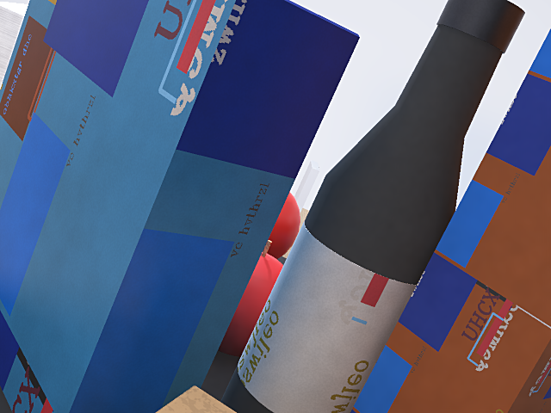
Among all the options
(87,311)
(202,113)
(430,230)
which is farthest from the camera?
(430,230)

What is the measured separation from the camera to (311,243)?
0.287 meters

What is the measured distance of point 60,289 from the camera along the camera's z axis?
270mm

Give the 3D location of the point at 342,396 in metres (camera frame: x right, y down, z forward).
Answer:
(0.028, 0.081, 0.291)

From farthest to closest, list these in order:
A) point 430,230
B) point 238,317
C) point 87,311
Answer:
point 238,317 → point 430,230 → point 87,311

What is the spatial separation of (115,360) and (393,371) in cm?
11.2

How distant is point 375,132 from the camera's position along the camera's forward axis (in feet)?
0.935

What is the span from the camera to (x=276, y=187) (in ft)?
0.858

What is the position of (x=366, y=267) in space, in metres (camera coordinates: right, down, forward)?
(0.036, 0.024, 0.274)

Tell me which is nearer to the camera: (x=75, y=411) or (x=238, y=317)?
(x=75, y=411)

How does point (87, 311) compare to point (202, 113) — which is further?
point (87, 311)

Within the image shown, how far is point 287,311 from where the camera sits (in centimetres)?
29.1

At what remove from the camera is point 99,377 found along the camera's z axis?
0.829ft

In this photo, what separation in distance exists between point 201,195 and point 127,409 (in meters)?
0.093

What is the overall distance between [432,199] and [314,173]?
305.0cm

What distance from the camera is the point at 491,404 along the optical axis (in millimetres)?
252

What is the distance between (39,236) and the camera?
0.956ft

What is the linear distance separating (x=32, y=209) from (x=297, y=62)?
0.456ft

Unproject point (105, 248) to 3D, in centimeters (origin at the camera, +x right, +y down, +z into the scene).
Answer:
(-6.2, 1.5, 25.0)

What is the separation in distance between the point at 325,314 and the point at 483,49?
0.123 m

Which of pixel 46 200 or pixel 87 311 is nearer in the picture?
pixel 87 311

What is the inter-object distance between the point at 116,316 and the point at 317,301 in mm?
83

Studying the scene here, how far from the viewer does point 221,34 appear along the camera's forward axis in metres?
0.218
